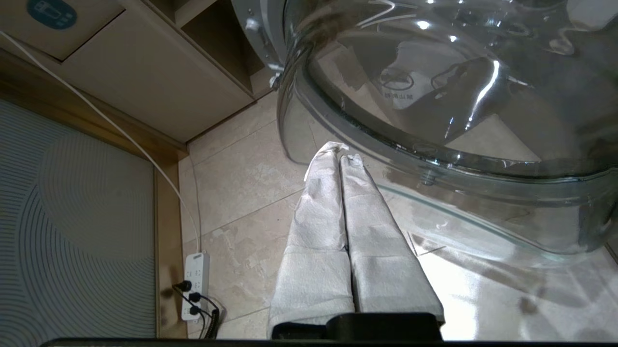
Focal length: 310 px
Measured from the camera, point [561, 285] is 0.68m away.
